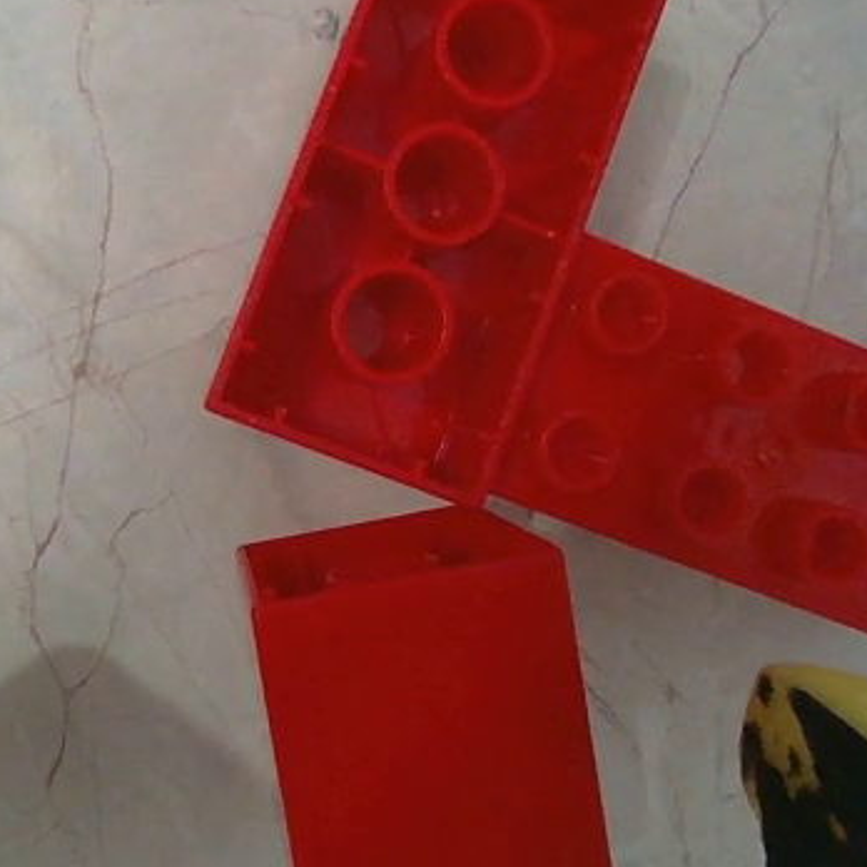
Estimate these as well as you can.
<question>Nudging the studded lego at column 771, row 467 so it sits nearer the image's vertical centre line means moving it which way, left or right?</question>
<answer>left</answer>
<question>Suppose I flip the picture like a mirror. Where does the hollow-side-up lego at column 439, row 282 land relative to the studded lego at column 771, row 467: left or right?</question>
<answer>right</answer>
<question>Rejecting the object shown higher in the frame, which of the hollow-side-up lego at column 439, row 282 or the small red lego at column 429, row 728 would be chosen?</question>
<answer>the small red lego</answer>
